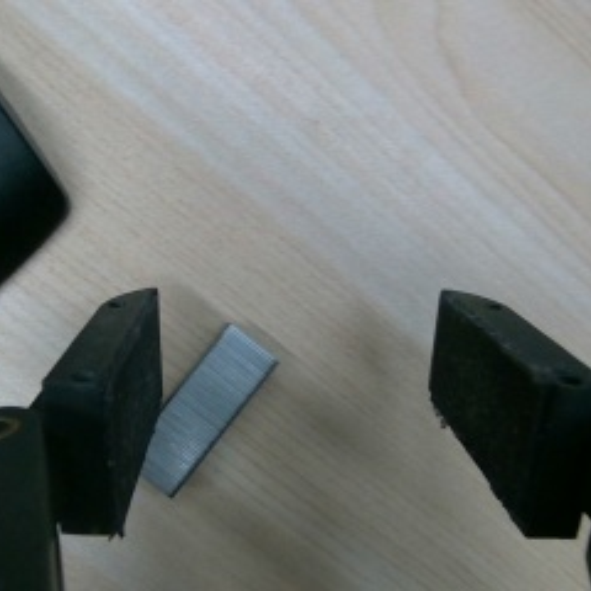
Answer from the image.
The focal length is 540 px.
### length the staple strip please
I'd put the staple strip at 37 mm.

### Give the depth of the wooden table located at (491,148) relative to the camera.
It's about 123 mm away.

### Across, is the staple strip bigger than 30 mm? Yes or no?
No.

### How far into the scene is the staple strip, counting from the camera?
Around 112 mm.

